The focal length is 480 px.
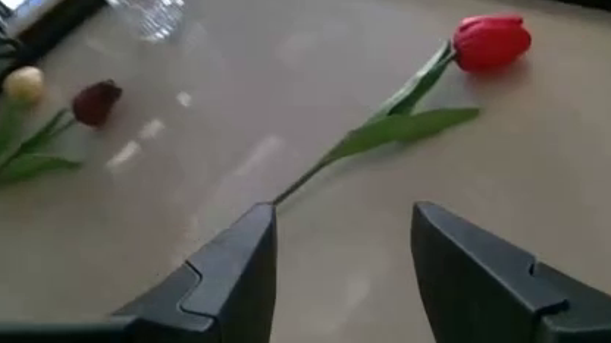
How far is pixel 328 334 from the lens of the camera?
0.810 ft

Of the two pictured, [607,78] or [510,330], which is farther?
[607,78]

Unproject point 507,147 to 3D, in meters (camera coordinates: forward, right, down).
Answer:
(0.268, 0.115, -0.014)

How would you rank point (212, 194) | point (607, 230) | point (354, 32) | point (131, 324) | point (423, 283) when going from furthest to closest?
point (354, 32) → point (212, 194) → point (607, 230) → point (423, 283) → point (131, 324)

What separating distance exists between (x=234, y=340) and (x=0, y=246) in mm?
406

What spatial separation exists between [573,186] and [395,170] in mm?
95

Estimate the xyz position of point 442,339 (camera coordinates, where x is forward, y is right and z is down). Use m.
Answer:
(0.090, 0.025, 0.031)

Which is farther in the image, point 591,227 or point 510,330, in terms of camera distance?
point 591,227

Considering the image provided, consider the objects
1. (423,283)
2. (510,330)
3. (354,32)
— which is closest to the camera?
(510,330)

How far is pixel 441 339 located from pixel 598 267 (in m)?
0.17

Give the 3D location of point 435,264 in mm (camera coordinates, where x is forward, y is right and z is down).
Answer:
(90, 24, 17)

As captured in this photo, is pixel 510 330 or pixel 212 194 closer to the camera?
pixel 510 330

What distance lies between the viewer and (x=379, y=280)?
253 millimetres

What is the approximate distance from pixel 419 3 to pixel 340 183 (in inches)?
6.73

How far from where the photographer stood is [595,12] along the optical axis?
29.7 centimetres

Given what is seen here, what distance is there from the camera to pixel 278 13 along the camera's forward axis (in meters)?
0.43

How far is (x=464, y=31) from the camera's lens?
0.944 feet

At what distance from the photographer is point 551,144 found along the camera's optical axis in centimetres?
25.8

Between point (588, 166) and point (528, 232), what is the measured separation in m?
0.05

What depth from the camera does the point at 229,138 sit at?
1.181 feet

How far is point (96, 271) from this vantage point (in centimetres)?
33.3

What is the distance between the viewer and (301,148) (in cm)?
32.6
